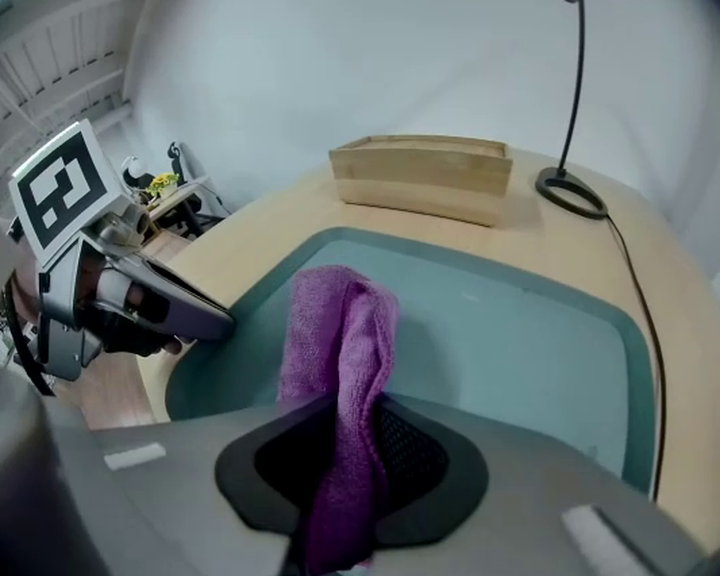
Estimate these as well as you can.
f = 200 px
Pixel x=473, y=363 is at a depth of 11.7 centimetres.
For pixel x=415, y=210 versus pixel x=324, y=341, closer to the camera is pixel x=324, y=341.
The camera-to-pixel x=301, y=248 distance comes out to 21.1 centimetres.
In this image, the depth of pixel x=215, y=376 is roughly 13.4 centimetres.
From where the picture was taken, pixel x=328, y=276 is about 11.7 centimetres away.
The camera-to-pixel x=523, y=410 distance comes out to 9.0 centimetres.
